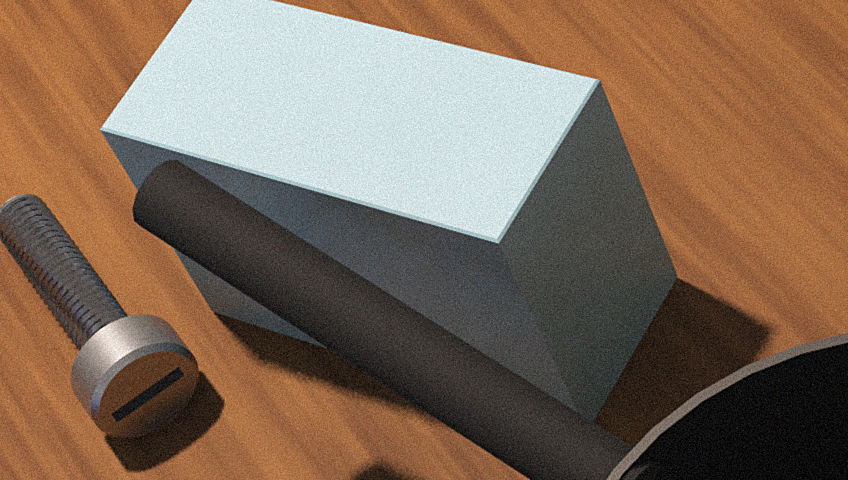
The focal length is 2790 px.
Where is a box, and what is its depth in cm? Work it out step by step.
Position in the image: (415, 180)
Endpoints: (169, 34), (670, 288)
Apparent span = sqrt((670 - 169)^2 + (288 - 34)^2) = 562 px
Real span ≈ 17.5 cm
Distance from the camera = focal length * real span / apparent span = 2790 * 17.5 / 562 = 86.9 cm
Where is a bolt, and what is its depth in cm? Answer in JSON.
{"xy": [115, 347], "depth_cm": 87.7}
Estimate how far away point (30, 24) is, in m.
1.04
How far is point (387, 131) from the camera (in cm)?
81.4
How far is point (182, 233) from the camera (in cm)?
78.6
